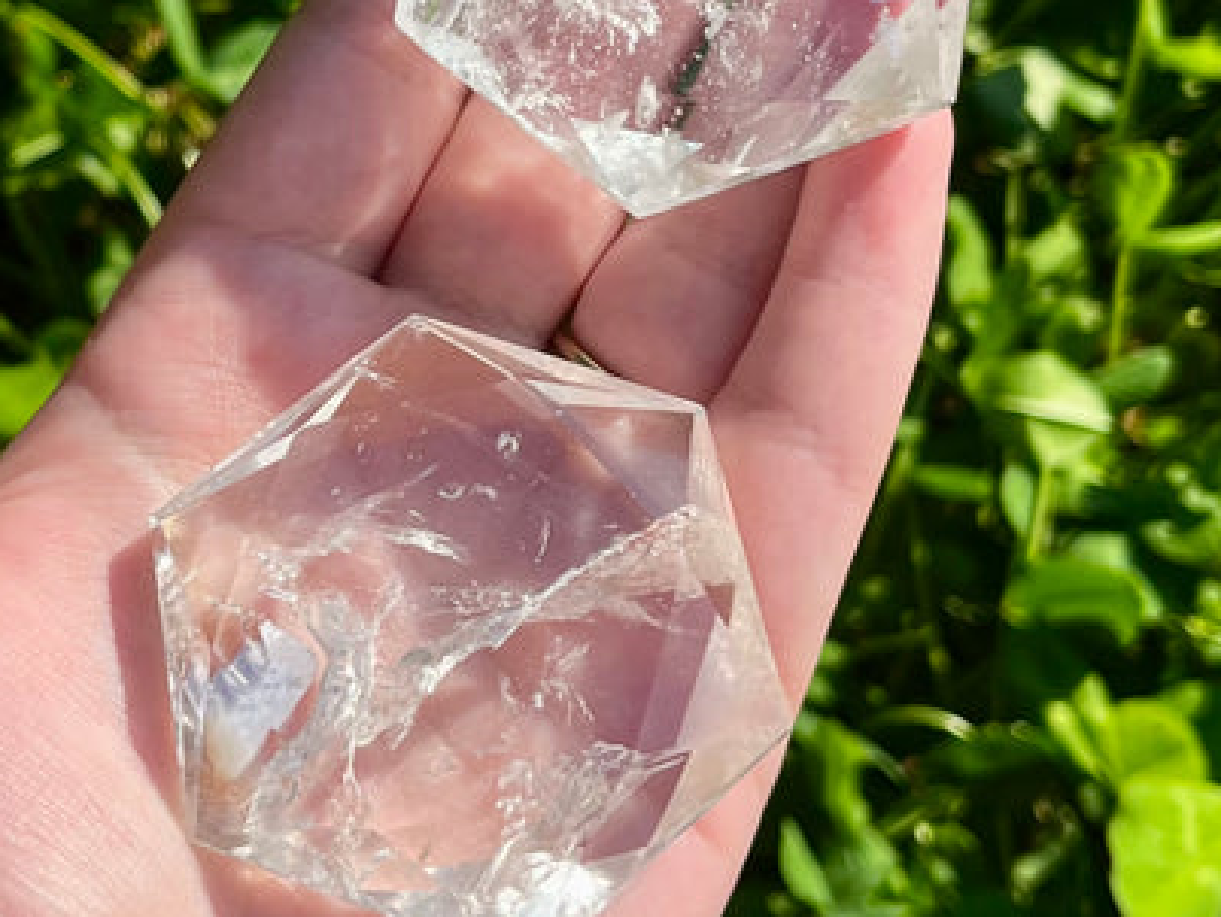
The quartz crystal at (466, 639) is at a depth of 11.2 inches.
